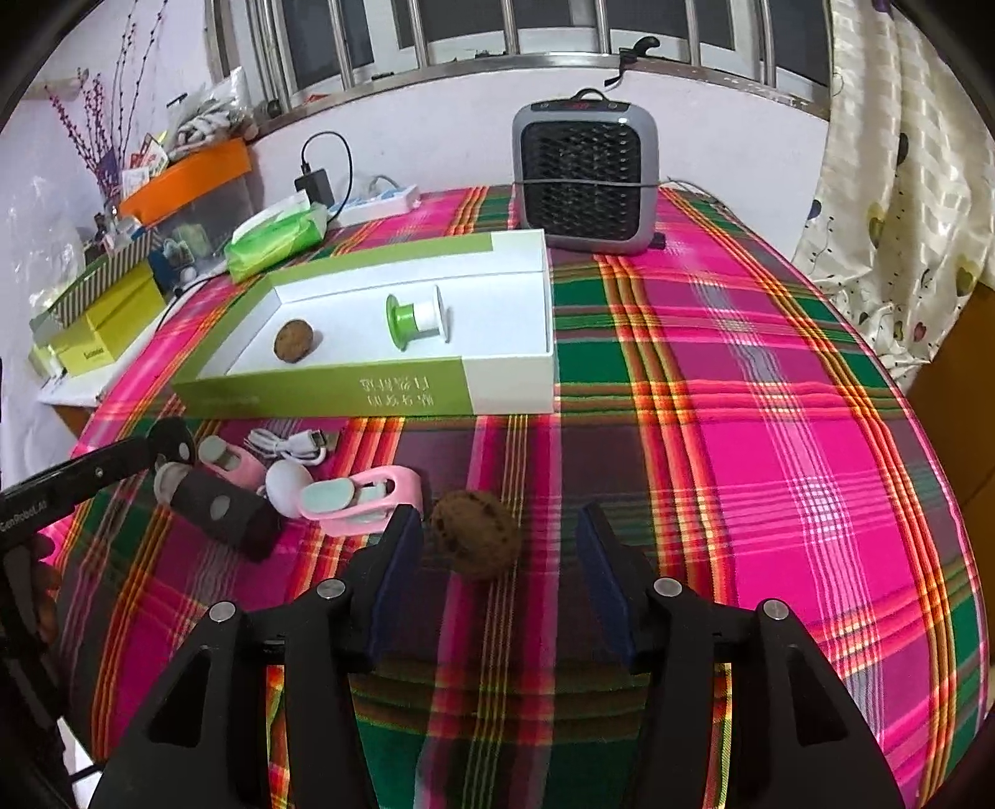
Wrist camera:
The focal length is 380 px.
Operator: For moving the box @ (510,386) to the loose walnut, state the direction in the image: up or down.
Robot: Down
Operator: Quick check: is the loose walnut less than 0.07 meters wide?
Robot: Yes
